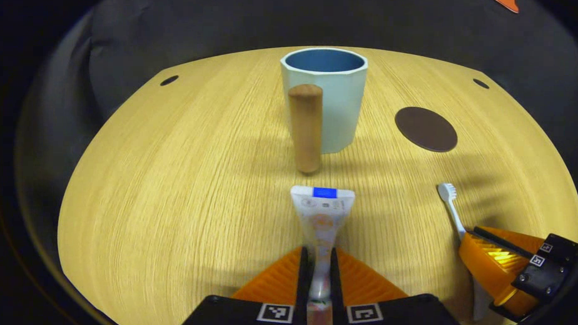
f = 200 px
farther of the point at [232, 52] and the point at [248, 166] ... point at [232, 52]
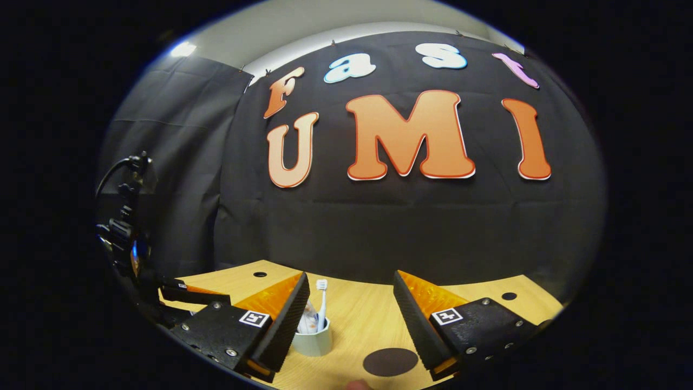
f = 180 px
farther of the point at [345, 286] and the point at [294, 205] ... point at [294, 205]
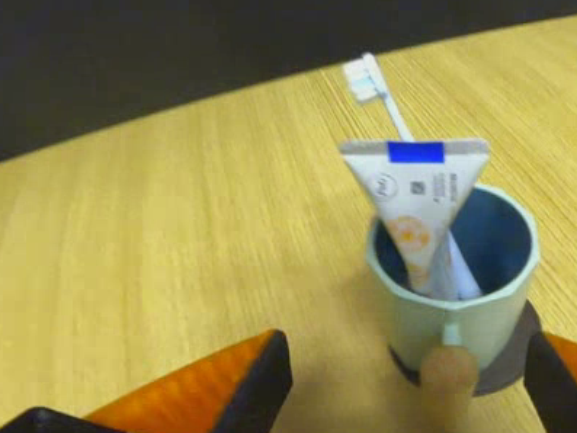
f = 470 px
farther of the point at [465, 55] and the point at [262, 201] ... point at [465, 55]
